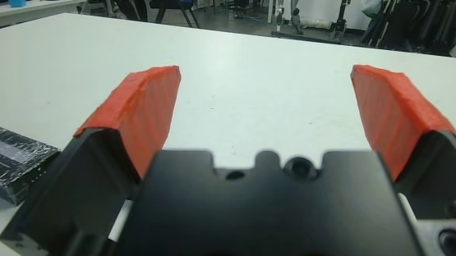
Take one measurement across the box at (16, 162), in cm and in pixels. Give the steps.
True span ~ 6.3 cm
Endpoints: (4, 198), (26, 137)
Span in pixels = sqrt((26 - 4)**2 + (198 - 137)**2) = 65 px
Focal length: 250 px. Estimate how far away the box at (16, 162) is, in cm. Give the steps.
Distance from the camera = focal length * true span / span in pixels = 250 * 6.3 / 65 = 24.2 cm
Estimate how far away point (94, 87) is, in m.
0.396
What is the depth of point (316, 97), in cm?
41.5
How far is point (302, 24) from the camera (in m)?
3.404
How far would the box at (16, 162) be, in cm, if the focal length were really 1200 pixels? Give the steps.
Distance from the camera = focal length * true span / span in pixels = 1200 * 6.3 / 65 = 116.3 cm
